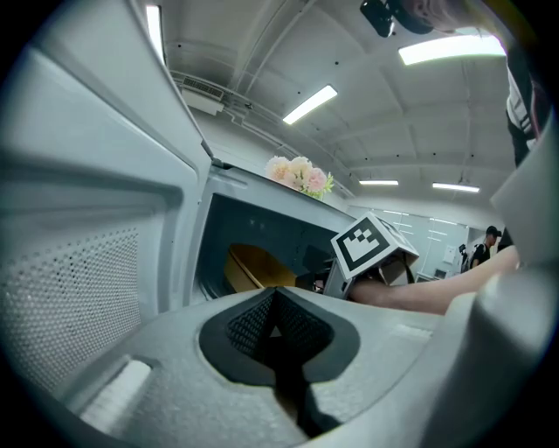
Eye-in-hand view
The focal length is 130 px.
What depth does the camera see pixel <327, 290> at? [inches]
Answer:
5.6in
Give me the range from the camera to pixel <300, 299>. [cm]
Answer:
8.3cm
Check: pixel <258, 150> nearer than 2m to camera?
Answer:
no
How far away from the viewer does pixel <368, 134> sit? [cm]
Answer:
276.6cm
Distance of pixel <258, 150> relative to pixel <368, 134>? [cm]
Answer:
302.9cm
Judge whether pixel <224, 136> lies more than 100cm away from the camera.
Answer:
yes
